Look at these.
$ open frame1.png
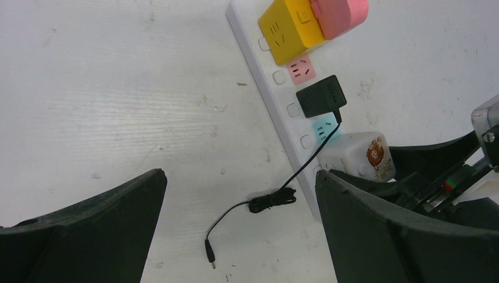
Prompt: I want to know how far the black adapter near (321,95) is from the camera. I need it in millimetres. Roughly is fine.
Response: 274

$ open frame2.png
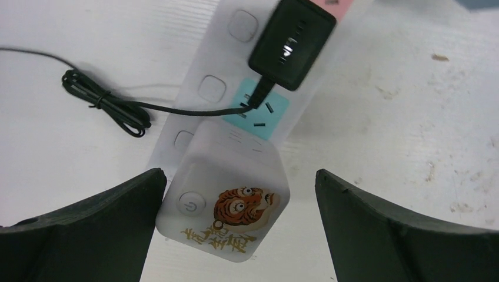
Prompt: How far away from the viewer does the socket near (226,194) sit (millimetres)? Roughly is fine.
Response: 122

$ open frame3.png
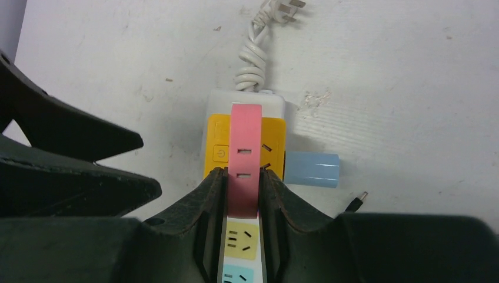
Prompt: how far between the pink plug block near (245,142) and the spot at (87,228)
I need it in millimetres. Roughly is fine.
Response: 102

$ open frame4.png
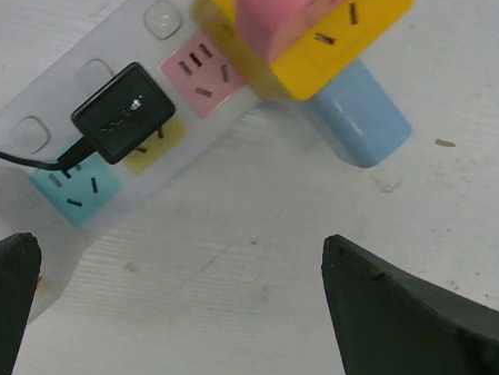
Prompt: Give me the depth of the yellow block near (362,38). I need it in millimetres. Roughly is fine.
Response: 184

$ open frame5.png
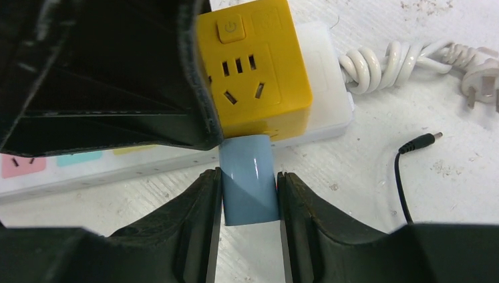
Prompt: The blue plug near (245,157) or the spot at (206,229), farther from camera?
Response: blue plug near (245,157)

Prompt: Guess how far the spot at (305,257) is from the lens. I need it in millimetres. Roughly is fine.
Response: 81

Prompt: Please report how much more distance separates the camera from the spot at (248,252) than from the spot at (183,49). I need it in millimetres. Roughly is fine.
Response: 138

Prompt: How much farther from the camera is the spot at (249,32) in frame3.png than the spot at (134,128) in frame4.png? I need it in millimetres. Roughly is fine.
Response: 112

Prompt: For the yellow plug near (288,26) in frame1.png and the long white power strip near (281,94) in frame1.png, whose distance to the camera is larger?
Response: long white power strip

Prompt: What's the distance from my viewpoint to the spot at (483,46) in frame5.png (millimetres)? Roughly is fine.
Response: 209

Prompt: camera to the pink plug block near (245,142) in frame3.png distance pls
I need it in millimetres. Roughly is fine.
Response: 132

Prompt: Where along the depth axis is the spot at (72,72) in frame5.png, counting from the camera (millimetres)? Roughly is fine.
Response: 75

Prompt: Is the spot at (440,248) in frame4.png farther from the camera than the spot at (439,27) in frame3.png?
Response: yes

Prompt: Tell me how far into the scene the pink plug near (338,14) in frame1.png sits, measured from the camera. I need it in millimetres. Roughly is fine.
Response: 222

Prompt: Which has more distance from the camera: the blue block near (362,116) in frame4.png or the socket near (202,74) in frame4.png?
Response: socket

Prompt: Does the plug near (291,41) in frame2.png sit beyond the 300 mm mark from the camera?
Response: no

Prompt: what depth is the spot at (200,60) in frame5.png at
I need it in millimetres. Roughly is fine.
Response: 76

